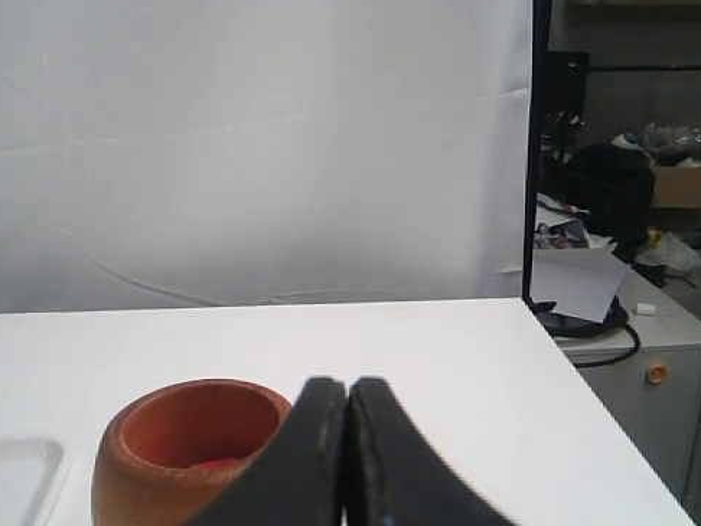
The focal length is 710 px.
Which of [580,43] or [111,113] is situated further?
[580,43]

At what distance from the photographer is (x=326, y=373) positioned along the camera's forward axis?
619mm

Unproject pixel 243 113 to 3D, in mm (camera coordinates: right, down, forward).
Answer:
(-115, -161, 759)

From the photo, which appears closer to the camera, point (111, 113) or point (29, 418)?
point (29, 418)

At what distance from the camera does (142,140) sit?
75.4 cm

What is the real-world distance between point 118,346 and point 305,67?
0.344 m

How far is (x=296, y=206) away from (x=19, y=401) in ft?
1.166

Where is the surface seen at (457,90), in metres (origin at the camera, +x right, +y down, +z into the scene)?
(0.118, -0.190, 0.785)

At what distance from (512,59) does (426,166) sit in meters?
0.146

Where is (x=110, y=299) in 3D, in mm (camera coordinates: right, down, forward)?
(-274, 41, 807)

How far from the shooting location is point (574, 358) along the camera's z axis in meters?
1.057

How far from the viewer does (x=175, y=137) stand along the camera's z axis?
0.758 metres

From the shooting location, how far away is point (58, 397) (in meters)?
0.581

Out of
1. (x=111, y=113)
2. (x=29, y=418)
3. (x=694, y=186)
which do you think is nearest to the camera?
(x=29, y=418)

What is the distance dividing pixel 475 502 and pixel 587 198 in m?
3.074

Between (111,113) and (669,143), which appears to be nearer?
(111,113)

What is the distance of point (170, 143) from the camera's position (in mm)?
759

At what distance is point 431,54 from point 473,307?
27.6cm

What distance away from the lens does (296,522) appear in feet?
0.234

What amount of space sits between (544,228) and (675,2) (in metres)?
1.377

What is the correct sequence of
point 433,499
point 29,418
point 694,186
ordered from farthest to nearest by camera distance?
point 694,186, point 29,418, point 433,499

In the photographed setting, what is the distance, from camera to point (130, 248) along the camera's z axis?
0.791 metres

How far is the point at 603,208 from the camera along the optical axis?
290.9cm
